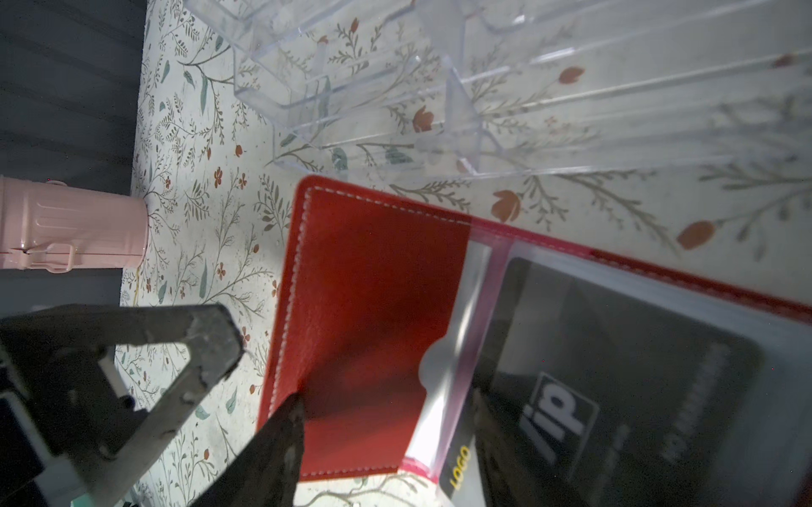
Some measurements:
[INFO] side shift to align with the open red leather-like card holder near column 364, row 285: Left: 0.4 in
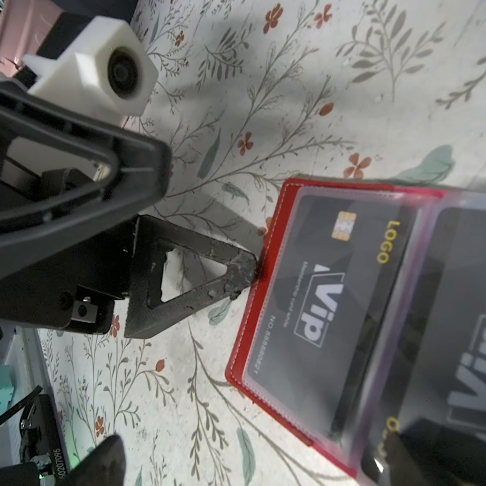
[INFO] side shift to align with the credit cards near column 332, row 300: Right: 1.1 in
